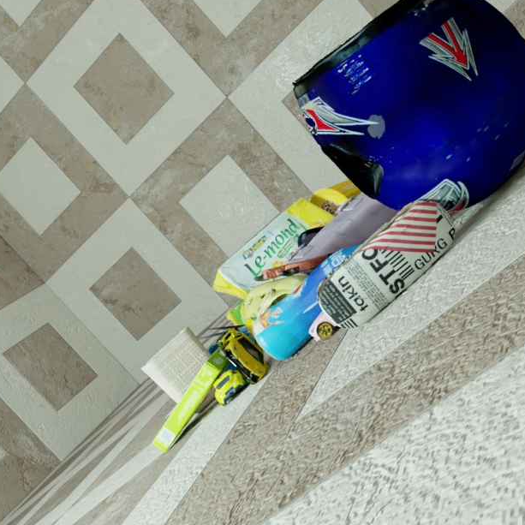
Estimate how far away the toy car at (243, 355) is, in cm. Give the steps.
Edge pixels: (223, 332), (265, 375)
Real span ≈ 8.1 cm
Apparent span = √((265 − 223)² + (375 − 332)²) = 60 px
Focal length ≈ 790 px
Distance from the camera = focal length × real span / apparent span = 790 × 8.1 / 60 = 106.7 cm
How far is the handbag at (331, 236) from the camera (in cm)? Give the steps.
Edge pixels: (268, 279), (369, 196)
Real span ≈ 19.8 cm
Apparent span = √((369 − 268)² + (279 − 196)²) = 131 px
Distance from the camera = focal length × real span / apparent span = 790 × 19.8 / 131 = 119.4 cm
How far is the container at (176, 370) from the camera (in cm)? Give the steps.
Edge pixels: (157, 385), (200, 342)
Real span ≈ 9.7 cm
Apparent span = √((200 − 157)² + (385 − 342)²) = 61 px
Distance from the camera = focal length × real span / apparent span = 790 × 9.7 / 61 = 125.6 cm
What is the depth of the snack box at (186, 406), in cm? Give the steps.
Edge pixels: (224, 355), (158, 448)
Real span ≈ 16.4 cm
Apparent span = √((224 − 158)² + (448 − 355)²) = 114 px
Distance from the camera = focal length × real span / apparent span = 790 × 16.4 / 114 = 113.6 cm
